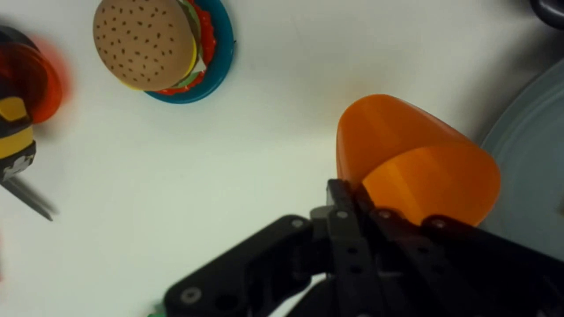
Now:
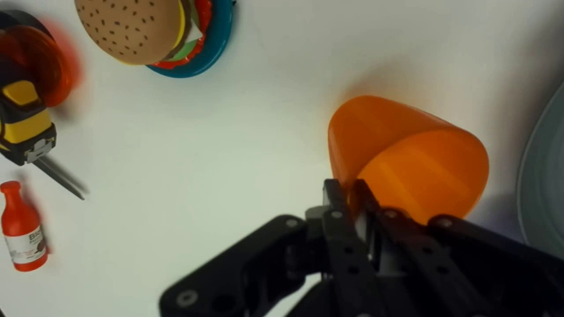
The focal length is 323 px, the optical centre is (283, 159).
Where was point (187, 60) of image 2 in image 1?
[186, 89]
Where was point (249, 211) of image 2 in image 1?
[231, 231]
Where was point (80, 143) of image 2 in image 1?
[57, 161]
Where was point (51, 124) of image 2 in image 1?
[32, 141]
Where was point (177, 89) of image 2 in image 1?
[171, 113]
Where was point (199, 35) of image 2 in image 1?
[203, 67]
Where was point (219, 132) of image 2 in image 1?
[209, 155]
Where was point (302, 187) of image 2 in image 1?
[284, 208]
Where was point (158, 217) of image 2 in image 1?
[135, 238]
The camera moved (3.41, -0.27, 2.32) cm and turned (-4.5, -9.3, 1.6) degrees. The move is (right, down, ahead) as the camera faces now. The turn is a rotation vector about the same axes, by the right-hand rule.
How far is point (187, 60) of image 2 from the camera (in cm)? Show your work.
Match in image 1: (186, 89)
Lens distortion: small
Corrected for the turn = (186, 89) rotated by (4.5, 9.3, -1.6) degrees = (237, 67)
Shift in x = 237 - 187 = 50 px
Pixels from centre = 237 - 283 = -46 px
Depth = (focal length * move right - pixels from centre * move ahead) / shift = (323 * 3.41 - (-46) * 2.32) / 50 = (1101.43 - (-106.72)) / 50 = 1208.15 / 50 = 24.2 cm
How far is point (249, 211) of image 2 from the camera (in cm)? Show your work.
Match in image 1: (231, 231)
Lens distortion: small
Corrected for the turn = (231, 231) rotated by (4.5, 9.3, -1.6) degrees = (286, 205)
Shift in x = 286 - 249 = 37 px
Pixels from centre = 286 - 283 = 3 px
Depth = (focal length * move right - pixels from centre * move ahead) / shift = (323 * 3.41 - 3 * 2.32) / 37 = (1101.43 - 6.96) / 37 = 1094.47 / 37 = 29.6 cm
